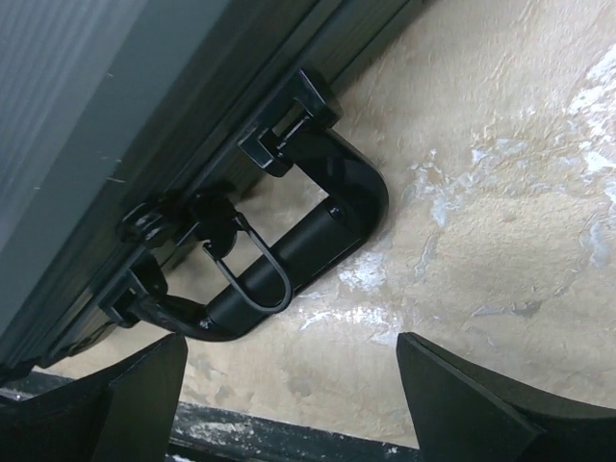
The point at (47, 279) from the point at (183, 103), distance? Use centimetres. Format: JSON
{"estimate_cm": 9.2}

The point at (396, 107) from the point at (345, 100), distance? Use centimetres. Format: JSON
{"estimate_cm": 2.3}

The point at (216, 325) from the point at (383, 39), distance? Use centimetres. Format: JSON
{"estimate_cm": 15.3}

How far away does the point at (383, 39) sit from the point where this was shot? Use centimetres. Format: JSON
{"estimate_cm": 16.3}

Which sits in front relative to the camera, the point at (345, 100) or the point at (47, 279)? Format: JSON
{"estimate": "point at (47, 279)"}

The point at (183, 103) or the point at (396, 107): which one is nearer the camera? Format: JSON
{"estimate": "point at (183, 103)"}

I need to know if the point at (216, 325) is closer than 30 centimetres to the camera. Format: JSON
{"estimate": true}

